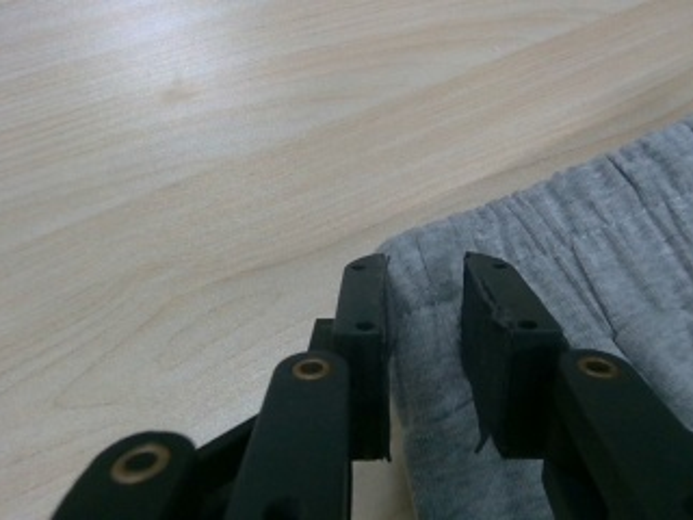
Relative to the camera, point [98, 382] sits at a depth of 13 cm.
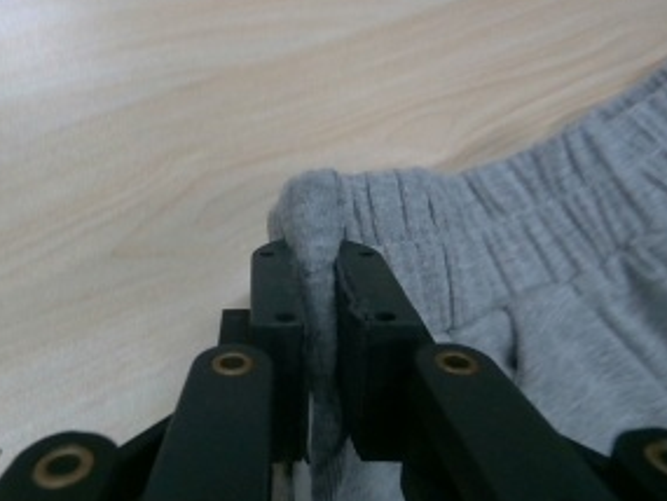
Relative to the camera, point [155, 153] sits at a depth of 16 cm.
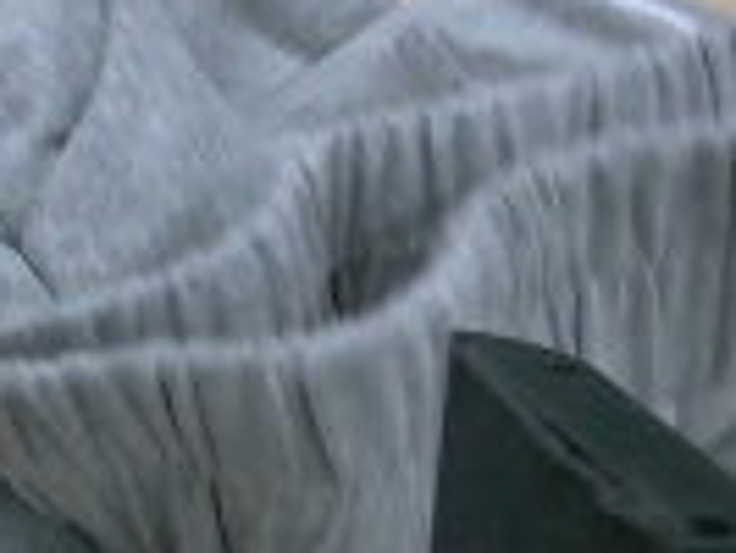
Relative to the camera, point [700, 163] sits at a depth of 19 cm.
